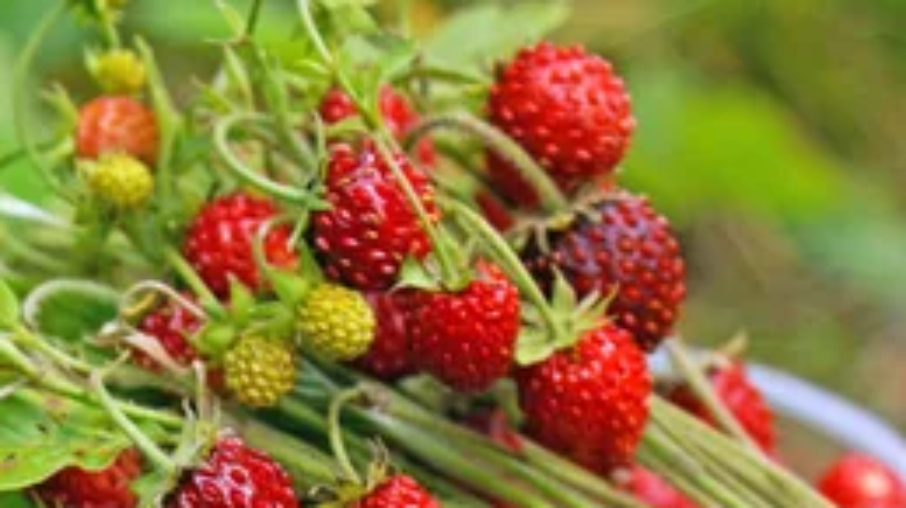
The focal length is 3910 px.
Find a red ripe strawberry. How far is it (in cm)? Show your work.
Location: (620, 264)
Edges: (571, 222), (676, 313)
Size in pixels = √((676 - 571)² + (313 - 222)²) = 139 px
Real size ≈ 1.2 cm
Depth = focal length × real size / size in pixels = 3910 × 1.2 / 139 = 33.8 cm
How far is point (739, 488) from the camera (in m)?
0.359
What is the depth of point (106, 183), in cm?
34.3
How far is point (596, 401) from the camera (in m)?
0.340
